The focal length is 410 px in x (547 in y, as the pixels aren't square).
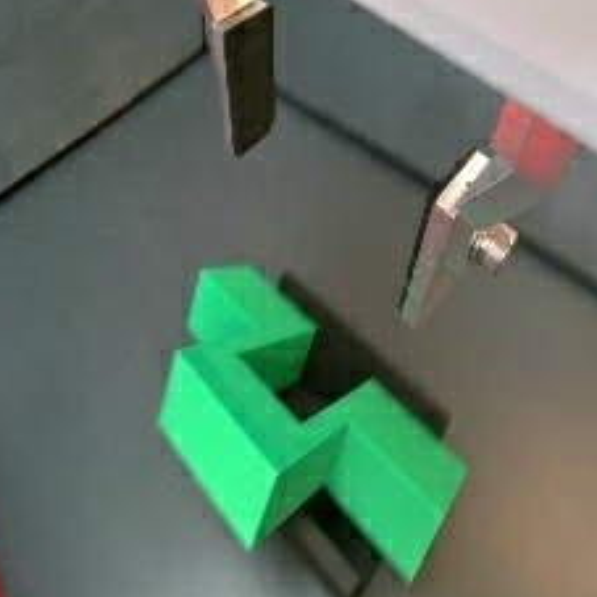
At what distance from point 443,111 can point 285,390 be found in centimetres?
21.7

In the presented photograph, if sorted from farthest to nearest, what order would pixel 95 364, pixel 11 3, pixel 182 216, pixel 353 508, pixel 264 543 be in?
1. pixel 11 3
2. pixel 182 216
3. pixel 95 364
4. pixel 264 543
5. pixel 353 508

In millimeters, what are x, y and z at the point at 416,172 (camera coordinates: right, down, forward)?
(102, -81, 351)

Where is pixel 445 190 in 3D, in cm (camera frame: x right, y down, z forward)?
(3.8, -2.1, 10.5)

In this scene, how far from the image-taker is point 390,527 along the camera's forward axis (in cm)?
18.5

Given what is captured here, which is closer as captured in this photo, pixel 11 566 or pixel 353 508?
pixel 353 508

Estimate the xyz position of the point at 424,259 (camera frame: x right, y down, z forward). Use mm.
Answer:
(36, -8, 118)

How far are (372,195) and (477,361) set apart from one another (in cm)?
13.7

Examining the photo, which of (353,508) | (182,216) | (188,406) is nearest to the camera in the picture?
(188,406)

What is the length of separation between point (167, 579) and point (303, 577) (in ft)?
0.242

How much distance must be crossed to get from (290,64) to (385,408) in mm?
304

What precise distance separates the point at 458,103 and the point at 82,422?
330 mm

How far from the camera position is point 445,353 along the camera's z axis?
274 millimetres

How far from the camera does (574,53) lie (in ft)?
0.189

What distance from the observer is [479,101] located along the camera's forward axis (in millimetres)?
321

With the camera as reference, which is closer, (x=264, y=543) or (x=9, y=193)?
(x=264, y=543)

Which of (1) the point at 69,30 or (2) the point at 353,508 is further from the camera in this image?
(1) the point at 69,30

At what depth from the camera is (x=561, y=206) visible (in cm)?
29.4

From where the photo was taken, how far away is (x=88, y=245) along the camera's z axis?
34.5 cm

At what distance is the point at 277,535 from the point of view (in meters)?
0.229

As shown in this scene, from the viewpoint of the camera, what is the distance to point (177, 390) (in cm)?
17.7

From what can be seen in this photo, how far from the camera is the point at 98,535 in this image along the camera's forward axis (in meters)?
0.235

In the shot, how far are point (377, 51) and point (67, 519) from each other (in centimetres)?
35.7
